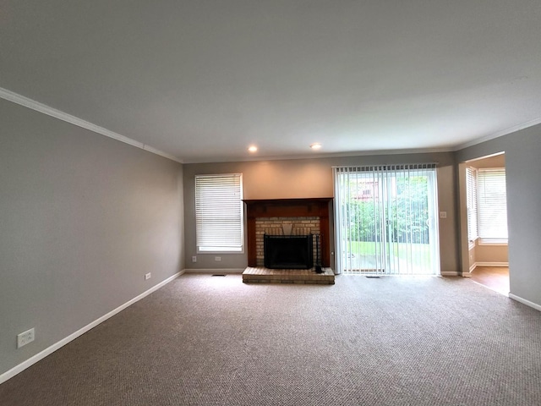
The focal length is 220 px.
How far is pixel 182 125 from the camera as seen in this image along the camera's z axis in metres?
2.86

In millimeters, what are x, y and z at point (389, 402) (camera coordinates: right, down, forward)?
(854, 1432, 1616)

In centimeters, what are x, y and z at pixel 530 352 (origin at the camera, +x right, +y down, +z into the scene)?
(244, 140, 211)

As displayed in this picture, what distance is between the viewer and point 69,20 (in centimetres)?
122

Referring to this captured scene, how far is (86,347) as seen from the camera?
2.33 m

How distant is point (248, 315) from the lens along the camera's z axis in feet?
9.64

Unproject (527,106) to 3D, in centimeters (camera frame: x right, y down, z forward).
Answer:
(282, -106, 247)

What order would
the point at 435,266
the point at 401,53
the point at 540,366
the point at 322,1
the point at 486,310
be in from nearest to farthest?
the point at 322,1 < the point at 401,53 < the point at 540,366 < the point at 486,310 < the point at 435,266

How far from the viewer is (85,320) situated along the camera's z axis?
8.66ft

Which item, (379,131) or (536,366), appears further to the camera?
(379,131)

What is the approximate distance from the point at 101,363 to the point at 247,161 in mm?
3799

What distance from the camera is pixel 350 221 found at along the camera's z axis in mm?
4559

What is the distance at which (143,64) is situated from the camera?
1617mm

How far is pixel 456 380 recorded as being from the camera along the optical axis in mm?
1806

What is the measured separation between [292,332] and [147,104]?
2877mm

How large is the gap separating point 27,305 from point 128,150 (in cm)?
217

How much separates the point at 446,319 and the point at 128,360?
3.56 m

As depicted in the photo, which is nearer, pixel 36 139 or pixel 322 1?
pixel 322 1

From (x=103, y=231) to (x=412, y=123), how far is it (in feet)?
14.0

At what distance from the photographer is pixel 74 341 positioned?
8.00 feet

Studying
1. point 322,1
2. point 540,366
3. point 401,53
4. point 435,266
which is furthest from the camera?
point 435,266

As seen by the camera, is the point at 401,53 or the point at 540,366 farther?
the point at 540,366

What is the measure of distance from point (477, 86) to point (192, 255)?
510 centimetres
